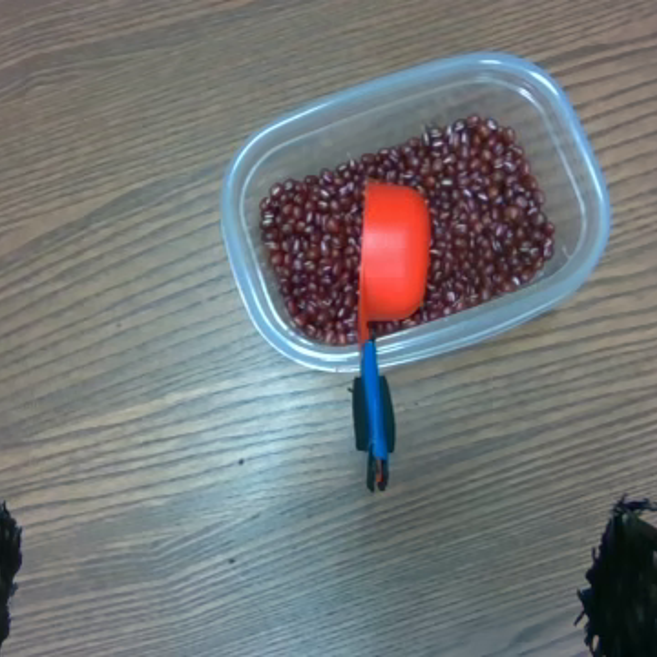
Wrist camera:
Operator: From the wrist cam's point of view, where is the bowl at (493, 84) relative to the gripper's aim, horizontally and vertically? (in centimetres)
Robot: 8.0 to the right; 5.9 up
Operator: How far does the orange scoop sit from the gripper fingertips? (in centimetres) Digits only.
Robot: 17.9
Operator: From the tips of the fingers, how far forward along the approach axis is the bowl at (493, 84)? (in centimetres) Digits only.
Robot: 21.5
